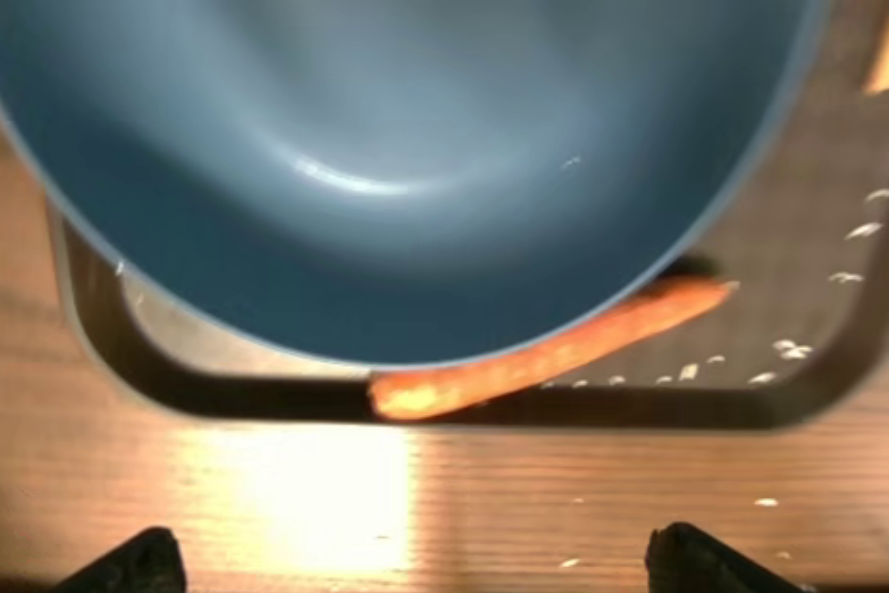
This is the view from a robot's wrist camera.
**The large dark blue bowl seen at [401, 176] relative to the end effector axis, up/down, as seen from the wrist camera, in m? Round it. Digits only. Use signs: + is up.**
0.03

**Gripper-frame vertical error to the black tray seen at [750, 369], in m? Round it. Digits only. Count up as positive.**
-0.05

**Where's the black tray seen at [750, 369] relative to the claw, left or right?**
right

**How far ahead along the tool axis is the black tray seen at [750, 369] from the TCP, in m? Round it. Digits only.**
0.14

